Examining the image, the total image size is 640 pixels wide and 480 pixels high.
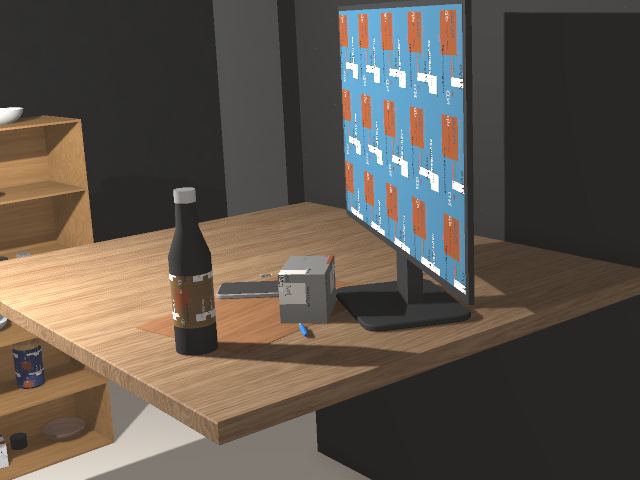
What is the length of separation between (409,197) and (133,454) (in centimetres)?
151.6

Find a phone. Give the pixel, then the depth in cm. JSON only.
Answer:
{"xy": [248, 290], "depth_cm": 161.2}

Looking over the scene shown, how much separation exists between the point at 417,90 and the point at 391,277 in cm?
45.9

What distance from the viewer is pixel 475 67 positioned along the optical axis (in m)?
1.882

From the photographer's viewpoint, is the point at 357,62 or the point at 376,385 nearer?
the point at 376,385

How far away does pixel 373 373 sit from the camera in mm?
1253

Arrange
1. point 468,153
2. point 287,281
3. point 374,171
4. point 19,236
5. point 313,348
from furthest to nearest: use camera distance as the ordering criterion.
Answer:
point 19,236, point 374,171, point 287,281, point 313,348, point 468,153

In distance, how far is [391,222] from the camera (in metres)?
1.497

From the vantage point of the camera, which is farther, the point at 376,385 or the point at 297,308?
the point at 297,308

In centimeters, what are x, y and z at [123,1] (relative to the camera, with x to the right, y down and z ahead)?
(-86.5, -105.0, 419.3)

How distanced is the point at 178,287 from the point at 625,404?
2.942ft

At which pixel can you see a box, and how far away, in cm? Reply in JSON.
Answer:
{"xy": [307, 289], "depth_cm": 143.8}

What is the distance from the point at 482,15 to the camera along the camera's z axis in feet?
6.050

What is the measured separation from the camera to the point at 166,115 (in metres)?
4.420

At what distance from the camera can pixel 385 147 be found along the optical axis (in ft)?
4.887

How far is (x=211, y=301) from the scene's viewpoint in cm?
133.5

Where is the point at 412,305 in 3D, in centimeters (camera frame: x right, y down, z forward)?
(14.4, 10.2, 148.1)

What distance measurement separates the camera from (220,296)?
1.596 m

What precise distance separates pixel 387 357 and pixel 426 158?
277 mm
